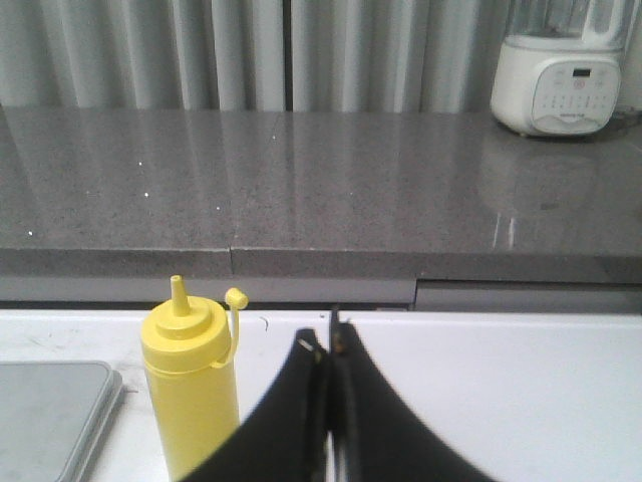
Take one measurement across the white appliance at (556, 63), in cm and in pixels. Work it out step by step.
Physical span ≈ 22.0 cm
Endpoints: (500, 53), (619, 74)
Apparent span = √((619 - 500)² + (74 - 53)²) = 121 px
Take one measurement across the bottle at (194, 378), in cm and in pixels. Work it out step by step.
Physical span ≈ 6.3 cm
Endpoints: (146, 375), (235, 382)
Apparent span = √((235 - 146)² + (382 - 375)²) = 89 px
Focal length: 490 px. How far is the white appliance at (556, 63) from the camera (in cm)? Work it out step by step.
Distance = focal length × physical span / apparent span = 490 × 22.0 / 121 = 89.1 cm
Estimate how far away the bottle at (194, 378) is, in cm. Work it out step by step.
Distance = focal length × physical span / apparent span = 490 × 6.3 / 89 = 34.7 cm
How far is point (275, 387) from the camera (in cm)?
8.6
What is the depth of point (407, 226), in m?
0.64
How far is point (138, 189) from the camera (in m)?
0.73
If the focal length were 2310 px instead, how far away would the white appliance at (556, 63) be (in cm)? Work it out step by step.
Distance = focal length × physical span / apparent span = 2310 × 22.0 / 121 = 420.0 cm
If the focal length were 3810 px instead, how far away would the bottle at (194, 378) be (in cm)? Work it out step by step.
Distance = focal length × physical span / apparent span = 3810 × 6.3 / 89 = 269.7 cm
